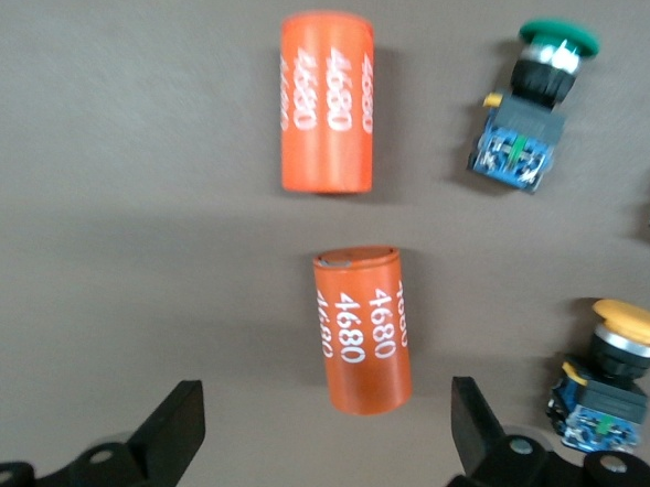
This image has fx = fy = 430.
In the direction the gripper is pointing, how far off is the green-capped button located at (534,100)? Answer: 0.051 m
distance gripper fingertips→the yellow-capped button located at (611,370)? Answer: 0.149 m
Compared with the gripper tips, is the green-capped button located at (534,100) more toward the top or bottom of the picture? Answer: top
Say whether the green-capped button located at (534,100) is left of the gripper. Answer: nope
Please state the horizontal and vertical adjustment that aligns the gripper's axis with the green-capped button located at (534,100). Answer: 0.096 m right, 0.119 m up
